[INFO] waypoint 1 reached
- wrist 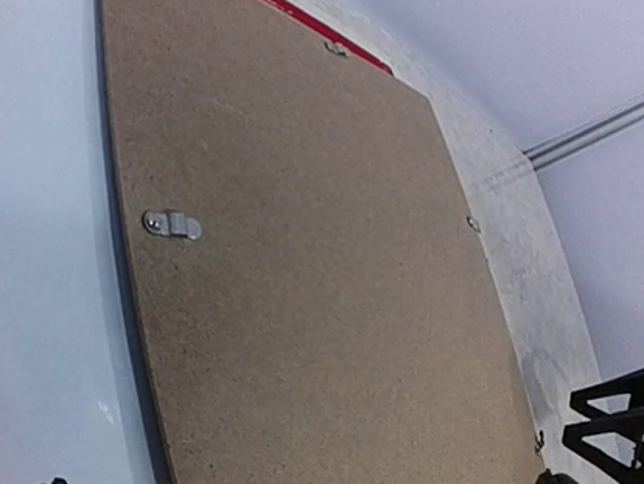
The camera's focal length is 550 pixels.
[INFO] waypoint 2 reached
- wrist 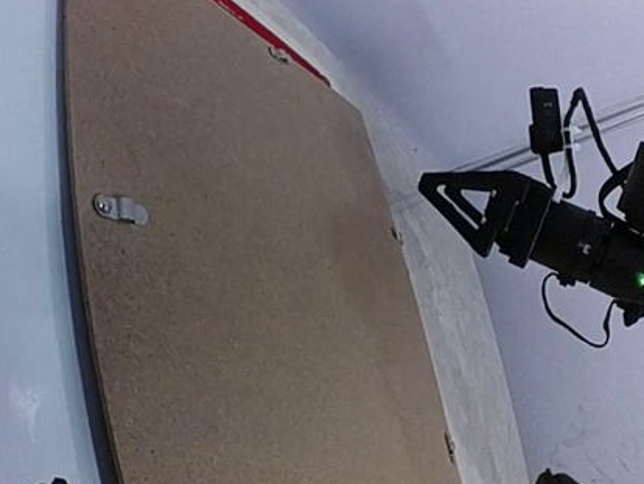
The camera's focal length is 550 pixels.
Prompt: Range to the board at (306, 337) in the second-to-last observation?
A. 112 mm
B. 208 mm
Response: B

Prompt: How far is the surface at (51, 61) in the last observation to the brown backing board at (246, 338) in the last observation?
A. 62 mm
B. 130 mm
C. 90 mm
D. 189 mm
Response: B

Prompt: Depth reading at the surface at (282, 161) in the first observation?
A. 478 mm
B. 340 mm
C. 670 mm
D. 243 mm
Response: D

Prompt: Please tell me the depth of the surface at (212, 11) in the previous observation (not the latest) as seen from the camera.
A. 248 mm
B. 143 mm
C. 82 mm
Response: A

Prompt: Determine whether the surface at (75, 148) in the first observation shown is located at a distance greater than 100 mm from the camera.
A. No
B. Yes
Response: B

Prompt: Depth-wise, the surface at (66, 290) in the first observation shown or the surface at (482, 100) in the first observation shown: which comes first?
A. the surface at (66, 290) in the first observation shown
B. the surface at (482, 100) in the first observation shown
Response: A

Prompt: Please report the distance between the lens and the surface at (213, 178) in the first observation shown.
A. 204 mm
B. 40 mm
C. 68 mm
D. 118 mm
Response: A

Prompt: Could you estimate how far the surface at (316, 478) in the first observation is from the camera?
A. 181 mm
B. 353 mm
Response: A

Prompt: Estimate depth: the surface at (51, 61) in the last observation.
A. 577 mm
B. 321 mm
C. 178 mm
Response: C

